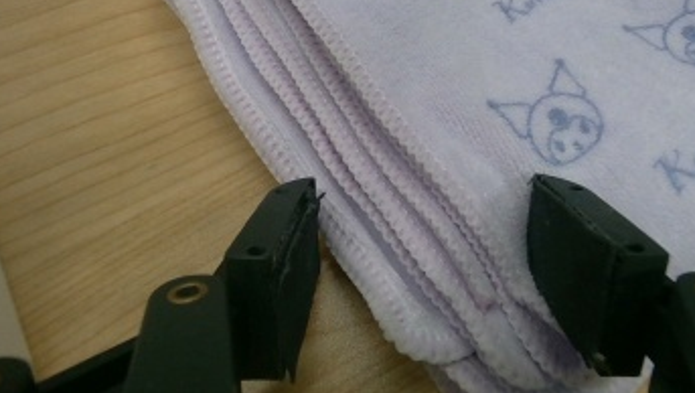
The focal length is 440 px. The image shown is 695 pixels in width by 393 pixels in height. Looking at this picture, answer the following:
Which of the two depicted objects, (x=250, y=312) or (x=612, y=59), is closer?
(x=250, y=312)

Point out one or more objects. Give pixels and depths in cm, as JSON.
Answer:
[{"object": "towel", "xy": [517, 86], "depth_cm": 9.6}]

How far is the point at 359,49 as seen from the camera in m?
0.095

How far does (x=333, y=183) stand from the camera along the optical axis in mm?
96

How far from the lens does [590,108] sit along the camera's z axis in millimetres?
94

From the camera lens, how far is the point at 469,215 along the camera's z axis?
0.083 meters

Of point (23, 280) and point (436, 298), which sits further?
point (23, 280)

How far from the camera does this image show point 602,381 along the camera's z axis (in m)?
0.081

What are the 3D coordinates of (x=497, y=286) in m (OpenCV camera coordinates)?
(0.029, 0.017, 0.083)

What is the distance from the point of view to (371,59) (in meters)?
0.094

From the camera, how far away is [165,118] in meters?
0.131

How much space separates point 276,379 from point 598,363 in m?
0.052

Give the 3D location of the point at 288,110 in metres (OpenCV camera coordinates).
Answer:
(-0.013, -0.020, 0.101)

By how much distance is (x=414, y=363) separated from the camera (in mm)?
103

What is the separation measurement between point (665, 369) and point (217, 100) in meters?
0.125

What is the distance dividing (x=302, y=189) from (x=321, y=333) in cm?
3.8

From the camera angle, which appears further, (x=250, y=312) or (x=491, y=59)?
(x=491, y=59)

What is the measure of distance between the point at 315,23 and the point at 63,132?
82mm
